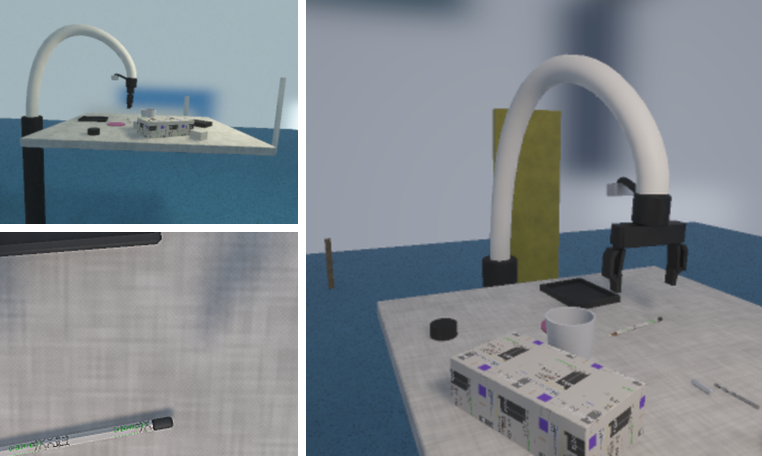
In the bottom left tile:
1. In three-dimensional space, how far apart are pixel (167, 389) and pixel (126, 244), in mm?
92 mm
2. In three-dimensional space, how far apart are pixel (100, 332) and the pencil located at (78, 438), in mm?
68 mm
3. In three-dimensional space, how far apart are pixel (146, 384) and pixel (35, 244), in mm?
106 mm
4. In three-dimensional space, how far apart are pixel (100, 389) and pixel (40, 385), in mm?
38 mm
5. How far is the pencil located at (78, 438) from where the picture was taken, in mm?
209 mm
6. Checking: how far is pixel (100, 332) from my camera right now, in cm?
21.2 cm
